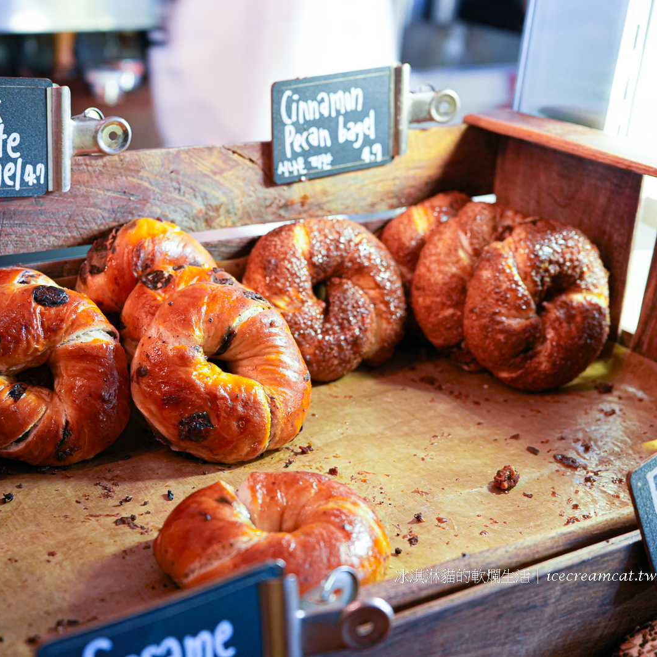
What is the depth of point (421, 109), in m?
0.693
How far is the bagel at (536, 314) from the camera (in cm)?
64.1
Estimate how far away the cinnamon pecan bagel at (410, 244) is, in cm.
70.6
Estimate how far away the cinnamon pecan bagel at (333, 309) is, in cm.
64.9
